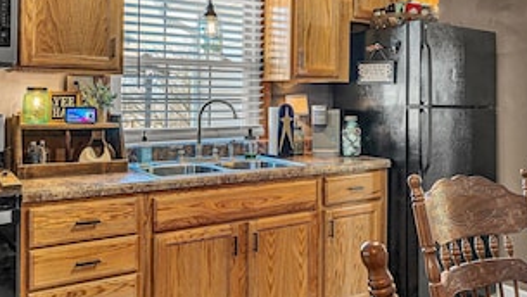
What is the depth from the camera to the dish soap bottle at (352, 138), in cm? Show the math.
Edges: (351, 115), (351, 157)
Actual size parallel to the image plane ≈ 26.4 cm
Size in the image = 157 − 115 = 42 px
Focal length ≈ 540 px
Distance from the camera = focal length × actual size ÷ size in the image = 540 × 26.4 ÷ 42 = 339.4 cm
